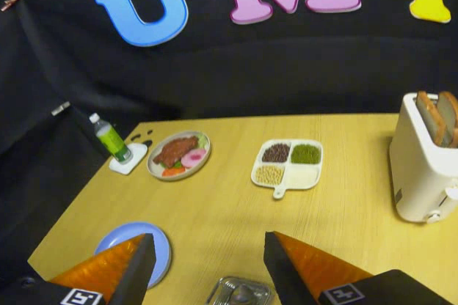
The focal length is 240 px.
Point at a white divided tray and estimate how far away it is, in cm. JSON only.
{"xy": [300, 174], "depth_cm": 48.9}
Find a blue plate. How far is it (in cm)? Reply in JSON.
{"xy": [133, 229], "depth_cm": 51.3}
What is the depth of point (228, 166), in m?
0.606
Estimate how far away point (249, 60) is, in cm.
65.9
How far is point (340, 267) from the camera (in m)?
0.091
